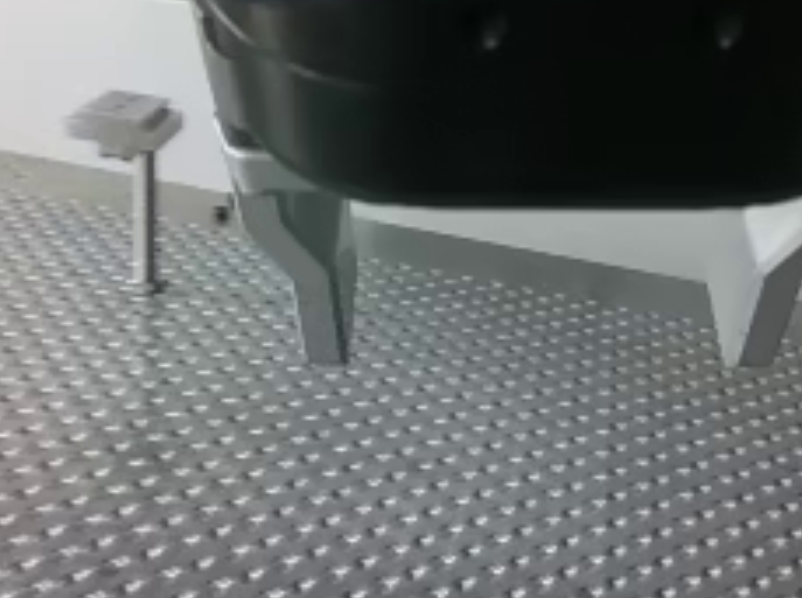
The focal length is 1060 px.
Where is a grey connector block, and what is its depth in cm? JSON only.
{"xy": [131, 124], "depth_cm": 50.6}
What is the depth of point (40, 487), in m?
0.436
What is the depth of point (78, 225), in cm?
66.6
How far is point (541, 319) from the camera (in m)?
0.639
